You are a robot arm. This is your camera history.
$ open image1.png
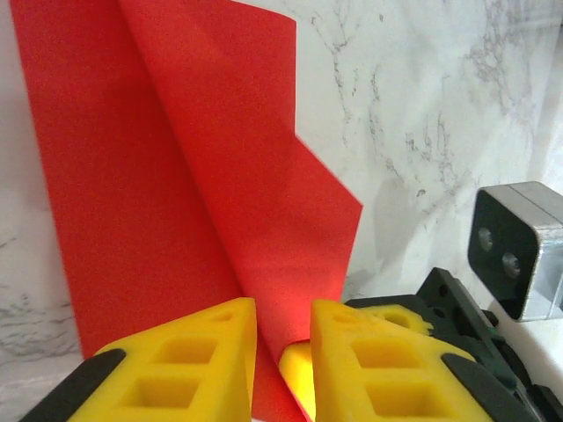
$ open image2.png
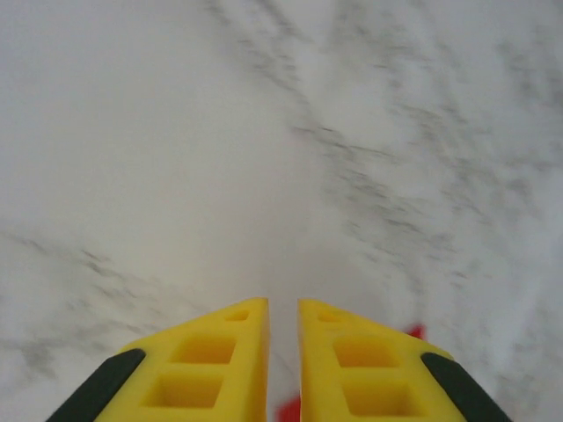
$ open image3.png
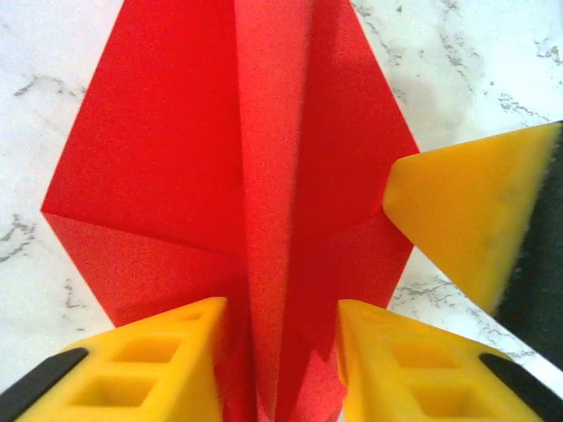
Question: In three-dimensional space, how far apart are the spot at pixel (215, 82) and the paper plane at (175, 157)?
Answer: 0.9 inches

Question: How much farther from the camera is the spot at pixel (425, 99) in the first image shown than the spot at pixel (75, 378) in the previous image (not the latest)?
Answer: 5.7 inches

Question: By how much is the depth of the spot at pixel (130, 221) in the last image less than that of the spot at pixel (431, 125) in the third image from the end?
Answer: 6.4 inches

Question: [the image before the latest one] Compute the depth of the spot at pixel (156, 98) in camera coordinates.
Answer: 3.9 inches

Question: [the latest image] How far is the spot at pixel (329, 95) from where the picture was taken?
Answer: 4.1 inches

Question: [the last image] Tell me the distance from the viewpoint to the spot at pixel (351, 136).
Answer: 4.2 inches

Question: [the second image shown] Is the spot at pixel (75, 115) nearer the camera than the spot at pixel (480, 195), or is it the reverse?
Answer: the spot at pixel (75, 115)

